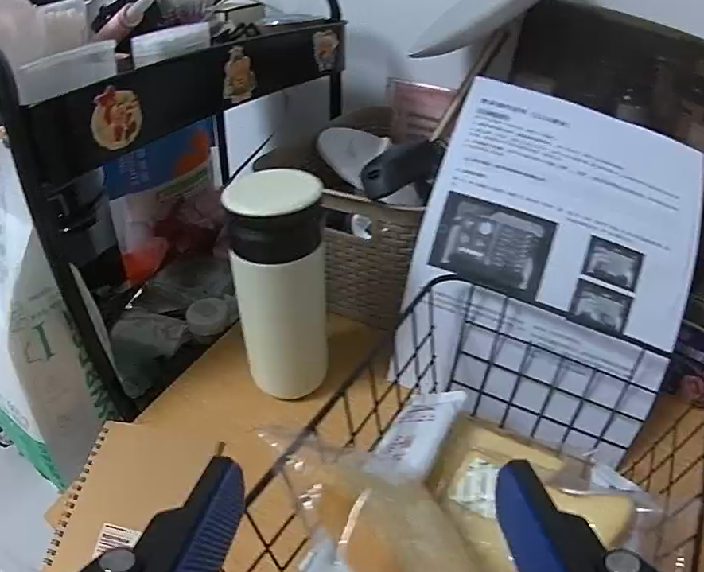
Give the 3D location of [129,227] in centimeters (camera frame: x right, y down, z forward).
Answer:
(-29.5, -8.1, 60.0)

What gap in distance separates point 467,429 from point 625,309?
0.494 feet

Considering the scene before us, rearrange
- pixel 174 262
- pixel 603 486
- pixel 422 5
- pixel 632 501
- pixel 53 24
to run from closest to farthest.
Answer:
pixel 632 501 → pixel 603 486 → pixel 53 24 → pixel 422 5 → pixel 174 262

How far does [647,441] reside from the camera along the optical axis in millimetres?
363

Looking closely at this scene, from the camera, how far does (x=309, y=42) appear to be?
45.5cm

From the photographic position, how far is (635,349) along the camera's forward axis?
0.319 m

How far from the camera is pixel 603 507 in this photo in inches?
8.38

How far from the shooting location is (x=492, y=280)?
0.359m

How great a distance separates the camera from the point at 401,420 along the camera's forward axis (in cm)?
31.9

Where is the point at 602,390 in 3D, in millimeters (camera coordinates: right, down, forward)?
(191, 76, 331)

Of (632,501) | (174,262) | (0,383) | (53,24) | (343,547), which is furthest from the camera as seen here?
(174,262)

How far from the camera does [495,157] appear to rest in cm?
37.2

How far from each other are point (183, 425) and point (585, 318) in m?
0.333

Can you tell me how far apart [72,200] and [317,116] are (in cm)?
43.7

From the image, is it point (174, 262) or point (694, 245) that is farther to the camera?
point (174, 262)

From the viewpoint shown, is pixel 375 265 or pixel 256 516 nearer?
pixel 256 516

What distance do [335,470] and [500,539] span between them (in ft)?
0.340

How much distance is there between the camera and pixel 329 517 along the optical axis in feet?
0.614

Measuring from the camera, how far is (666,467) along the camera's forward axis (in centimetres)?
33.8

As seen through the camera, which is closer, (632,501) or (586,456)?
(632,501)

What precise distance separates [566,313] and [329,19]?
1.356 ft

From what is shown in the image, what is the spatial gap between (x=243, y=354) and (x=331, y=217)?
0.498 feet

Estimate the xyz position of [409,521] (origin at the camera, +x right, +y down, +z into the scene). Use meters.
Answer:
(0.025, 0.102, 0.195)
